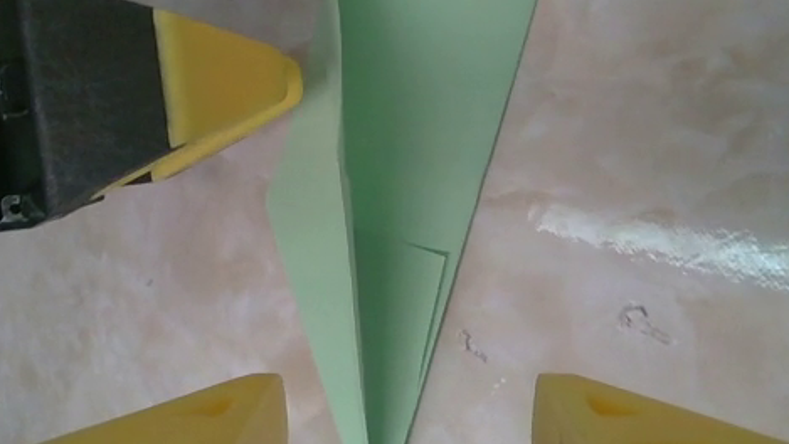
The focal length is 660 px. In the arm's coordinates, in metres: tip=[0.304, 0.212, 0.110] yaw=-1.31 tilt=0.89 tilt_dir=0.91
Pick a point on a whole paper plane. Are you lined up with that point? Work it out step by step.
Whole paper plane: at (409, 182)
Going straight down, the gripper lands at: (637, 358)
Offset right in the image: about -0.071 m
Offset up in the image: about 0.054 m
Image right, in the arm's axes = (cos(yaw), sin(yaw)) = (cos(-1.31), sin(-1.31)) = (0.258, -0.966)
Image up, in the arm's axes = (-sin(yaw), cos(yaw)) = (0.966, 0.258)
Move = offset right * image right + offset up * image up = -0.071 * (0.258, -0.966) + 0.054 * (0.966, 0.258) = (0.034, 0.083) m
Goal = tip + move = (0.304, 0.212) + (0.034, 0.083) = (0.338, 0.295) m
Length of the move = sqrt(0.034^2 + 0.083^2) = 0.090 m
Lined up (within 0.02 m)? 0.090 >= 0.02, so no
